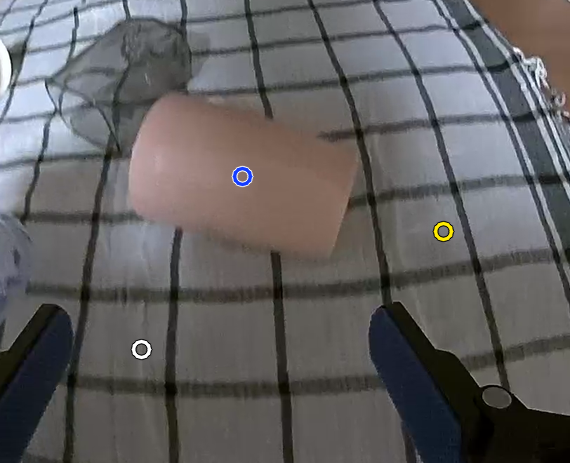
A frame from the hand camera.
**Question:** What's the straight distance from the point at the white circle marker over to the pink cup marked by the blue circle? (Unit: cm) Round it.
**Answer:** 11 centimetres

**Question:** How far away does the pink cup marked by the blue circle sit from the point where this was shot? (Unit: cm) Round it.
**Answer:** 20 centimetres

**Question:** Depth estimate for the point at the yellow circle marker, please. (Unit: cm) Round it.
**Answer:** 25 centimetres

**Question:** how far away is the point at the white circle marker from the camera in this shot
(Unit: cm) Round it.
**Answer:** 22 centimetres

